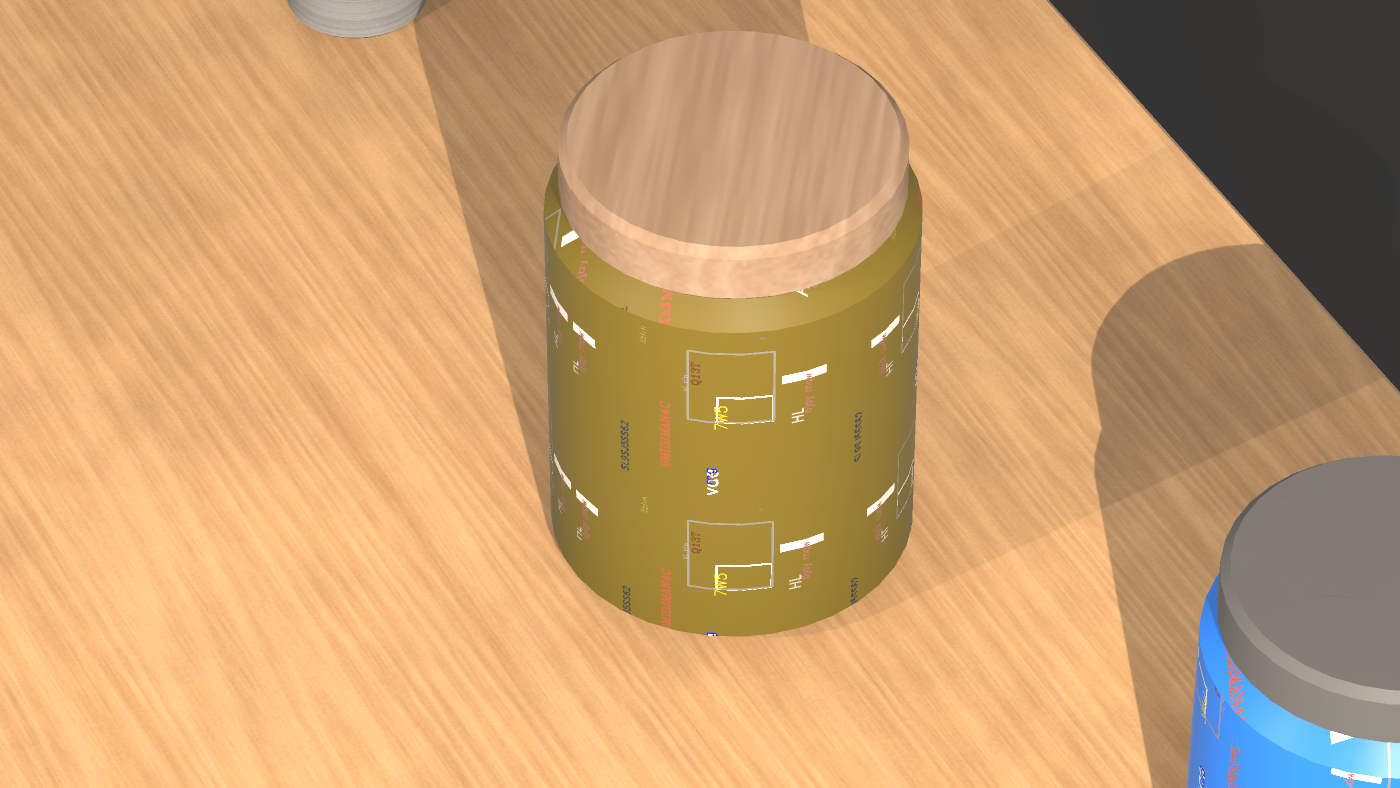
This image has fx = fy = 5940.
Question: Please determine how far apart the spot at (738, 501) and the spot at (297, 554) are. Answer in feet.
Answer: It's about 0.4 ft.

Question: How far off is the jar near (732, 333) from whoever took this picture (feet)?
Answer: Estimated at 4.2 ft.

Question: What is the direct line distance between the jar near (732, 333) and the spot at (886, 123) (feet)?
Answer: It comes to 0.2 ft.

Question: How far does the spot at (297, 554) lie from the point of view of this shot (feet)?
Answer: Estimated at 4.5 ft.

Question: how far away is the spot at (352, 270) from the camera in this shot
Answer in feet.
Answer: The depth is 4.7 ft.

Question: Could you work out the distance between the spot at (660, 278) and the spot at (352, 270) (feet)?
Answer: Looks like 0.6 ft.

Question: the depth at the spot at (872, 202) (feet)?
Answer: Around 4.2 ft.

